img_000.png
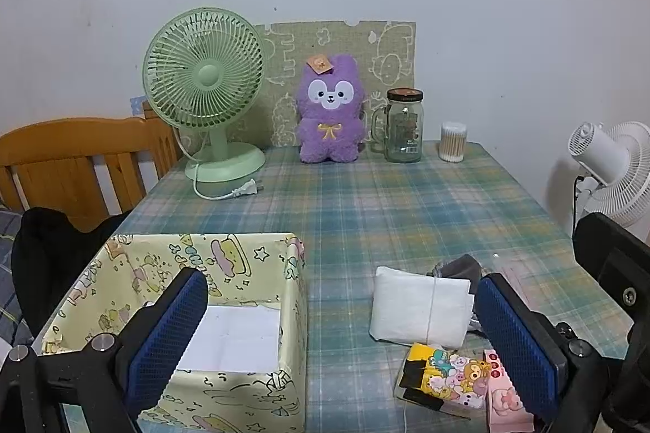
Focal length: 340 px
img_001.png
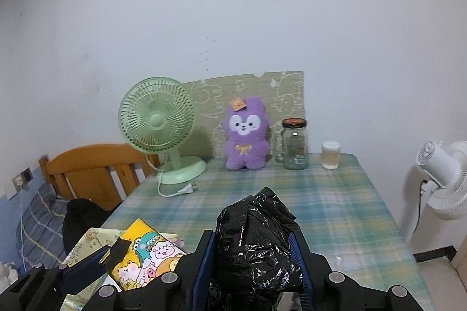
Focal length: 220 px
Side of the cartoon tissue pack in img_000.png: right.
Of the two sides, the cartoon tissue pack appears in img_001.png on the left.
